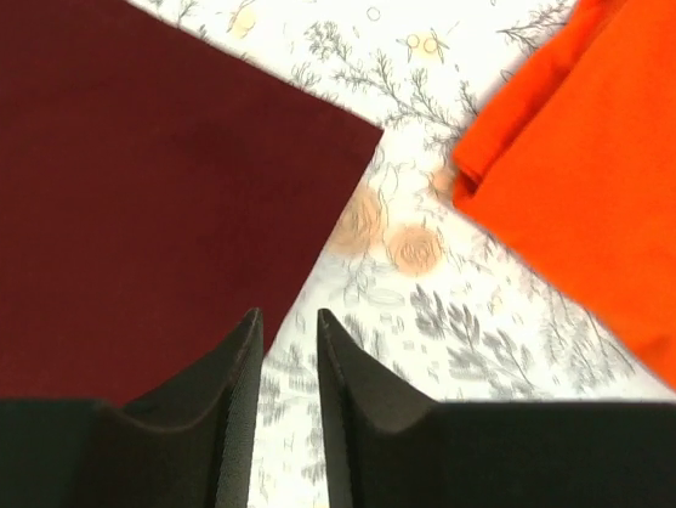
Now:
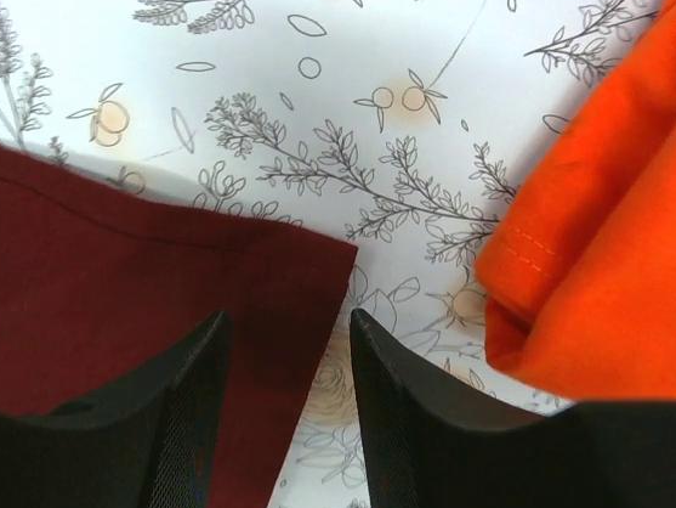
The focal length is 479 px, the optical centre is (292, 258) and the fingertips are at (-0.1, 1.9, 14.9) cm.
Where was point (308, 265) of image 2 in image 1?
[351, 138]
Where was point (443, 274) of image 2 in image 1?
[430, 159]
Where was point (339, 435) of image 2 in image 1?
[347, 262]
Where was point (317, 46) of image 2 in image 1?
[380, 2]
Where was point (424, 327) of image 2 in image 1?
[413, 192]
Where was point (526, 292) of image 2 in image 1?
[479, 165]
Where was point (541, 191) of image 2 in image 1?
[494, 112]
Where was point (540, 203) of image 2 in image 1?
[493, 118]
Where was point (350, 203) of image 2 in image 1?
[382, 103]
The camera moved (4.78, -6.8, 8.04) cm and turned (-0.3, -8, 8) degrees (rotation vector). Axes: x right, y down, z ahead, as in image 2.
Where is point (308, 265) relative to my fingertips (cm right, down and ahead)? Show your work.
Match in image 1: (351, 138)
Lens distortion: small
With the camera's turn undone = (351, 138) rotated by (0.3, 8, -8) degrees = (402, 120)
Disparity in y = 120 − 265 = -145 px
Pixels from centre = 120 − 258 = -138 px
Depth = (focal length × move down − pixels from centre × move ahead) ÷ disparity = (479 × (-6.8) − (-138) × 8.04) ÷ (-145) = (-3257.2 − (-1109.52)) ÷ (-145) = -2147.68 ÷ (-145) = 14.8 cm
Right of the camera = (x − centre x) × depth ÷ focal length = (308 − 292) × 14.8 ÷ 479 = 0.5 cm
Down from the camera = (y − centre y) × depth ÷ focal length = (265 − 258) × 14.8 ÷ 479 = 0.2 cm
Offset = (right, down, depth) − fingertips = (0.5, 0.2, 14.8) − (-0.1, 1.9, 14.9) = (0.6, -1.7, -0.1) cm
Would closing now pinch that exact spot? maybe
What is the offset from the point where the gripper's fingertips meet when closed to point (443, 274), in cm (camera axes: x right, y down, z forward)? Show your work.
Match in image 1: (430, 159)
Lens distortion: small
With the camera's turn undone = (430, 159) rotated by (0.3, 8, -8) degrees = (489, 127)
Disparity in y = 127 − 274 = -147 px
Pixels from centre = 127 − 258 = -131 px
Depth = (focal length × move down − pixels from centre × move ahead) ÷ disparity = (479 × (-6.8) − (-131) × 8.04) ÷ (-147) = (-3257.2 − (-1053.24)) ÷ (-147) = -2203.96 ÷ (-147) = 15.0 cm
Right of the camera = (x − centre x) × depth ÷ focal length = (443 − 292) × 15.0 ÷ 479 = 4.7 cm
Down from the camera = (y − centre y) × depth ÷ focal length = (274 − 258) × 15.0 ÷ 479 = 0.5 cm
Offset = (right, down, depth) − fingertips = (4.7, 0.5, 15.0) − (-0.1, 1.9, 14.9) = (4.8, -1.4, 0.1) cm
Would closing now pinch that exact spot? maybe
